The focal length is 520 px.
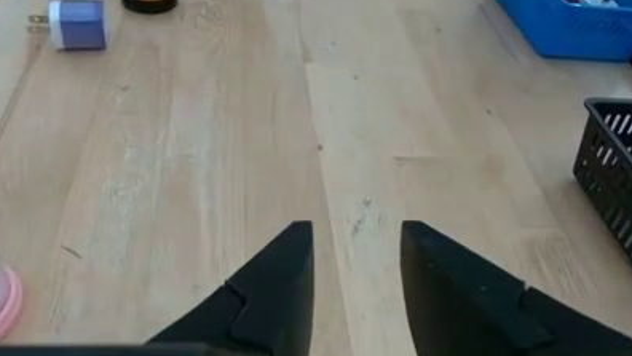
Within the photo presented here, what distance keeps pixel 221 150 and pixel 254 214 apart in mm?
53

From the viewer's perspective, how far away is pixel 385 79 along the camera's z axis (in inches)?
15.45

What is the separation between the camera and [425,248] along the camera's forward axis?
0.091 meters

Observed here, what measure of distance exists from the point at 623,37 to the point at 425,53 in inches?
6.71

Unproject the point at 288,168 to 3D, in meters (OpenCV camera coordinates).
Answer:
(-0.017, -0.006, 0.312)

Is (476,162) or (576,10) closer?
(476,162)

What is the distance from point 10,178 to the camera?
0.905 feet

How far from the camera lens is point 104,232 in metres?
0.262

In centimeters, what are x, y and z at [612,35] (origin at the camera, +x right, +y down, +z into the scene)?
(24.8, -11.9, 43.1)

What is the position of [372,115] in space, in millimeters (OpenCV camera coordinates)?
(39, -44, 359)

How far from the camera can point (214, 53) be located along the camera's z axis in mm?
381

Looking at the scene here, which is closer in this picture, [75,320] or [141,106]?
[75,320]

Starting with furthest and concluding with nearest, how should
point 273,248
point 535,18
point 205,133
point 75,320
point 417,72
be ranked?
point 535,18, point 417,72, point 205,133, point 75,320, point 273,248

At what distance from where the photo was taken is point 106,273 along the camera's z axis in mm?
247

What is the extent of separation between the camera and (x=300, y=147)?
0.326 m

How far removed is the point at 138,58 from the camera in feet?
1.195

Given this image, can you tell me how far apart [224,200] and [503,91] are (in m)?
0.242

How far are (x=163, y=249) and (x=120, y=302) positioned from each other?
1.32 inches

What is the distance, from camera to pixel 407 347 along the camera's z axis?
0.245m

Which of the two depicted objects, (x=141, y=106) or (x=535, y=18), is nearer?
(x=141, y=106)

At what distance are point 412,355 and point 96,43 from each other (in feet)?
0.945

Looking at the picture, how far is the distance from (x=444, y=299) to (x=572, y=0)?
0.482 m

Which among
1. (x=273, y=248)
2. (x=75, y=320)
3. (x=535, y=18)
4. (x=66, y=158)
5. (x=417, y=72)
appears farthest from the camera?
(x=535, y=18)
